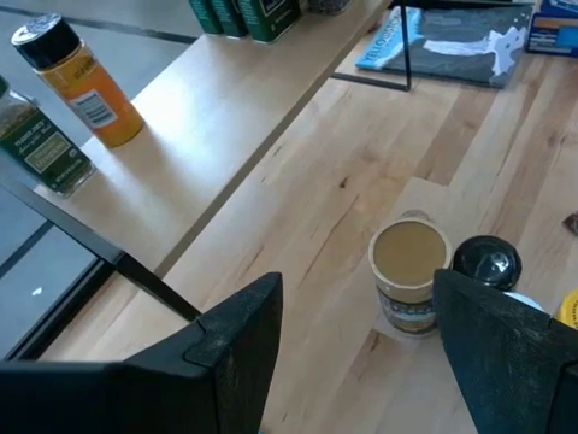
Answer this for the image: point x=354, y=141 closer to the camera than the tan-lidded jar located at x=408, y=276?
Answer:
no
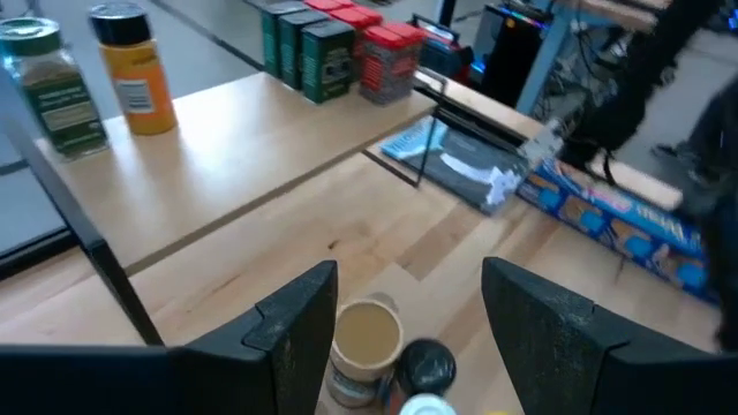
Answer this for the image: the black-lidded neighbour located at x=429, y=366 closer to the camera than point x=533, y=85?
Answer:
yes
